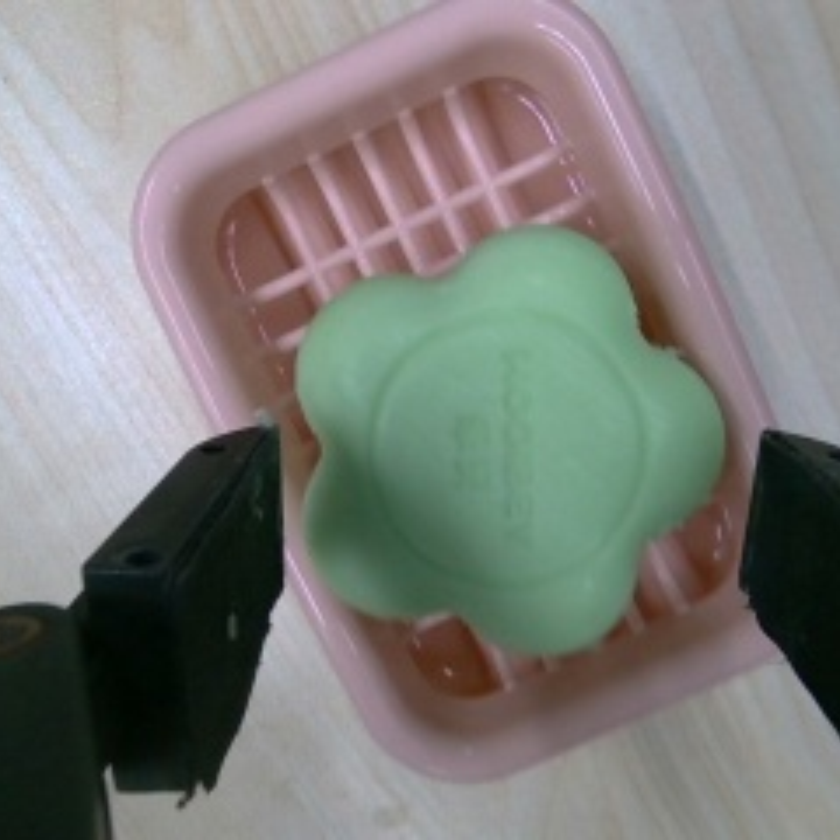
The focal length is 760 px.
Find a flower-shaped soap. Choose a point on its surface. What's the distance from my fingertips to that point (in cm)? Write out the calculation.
Where the fingertips would meet: pixel (499, 463), depth ~ 11.2 cm
Flower-shaped soap: pixel (519, 432), depth ~ 10.6 cm
Ahead = object depth - fingertip depth = 10.6 - 11.2 = -0.6 cm
Right of the fingertips ~ 0.2 cm
Down from the fingertips ~ -0.5 cm
Total distance = sqrt(ahead**2 + right**2 + down**2) = sqrt((-0.6)**2 + 0.2**2 + (-0.5)**2) = 0.8 cm
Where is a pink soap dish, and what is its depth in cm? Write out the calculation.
Pixel: (460, 131)
Edges: (330, 61), (629, 720)
Span in the image = sqrt((629 - 330)**2 + (720 - 61)**2) = 724 px
Physical span ~ 12.1 cm
Depth = focal length * physical span / span in the image = 760 * 12.1 / 724 = 12.7 cm
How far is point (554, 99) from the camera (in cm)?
12.6
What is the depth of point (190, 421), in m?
0.159
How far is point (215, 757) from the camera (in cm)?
7.4
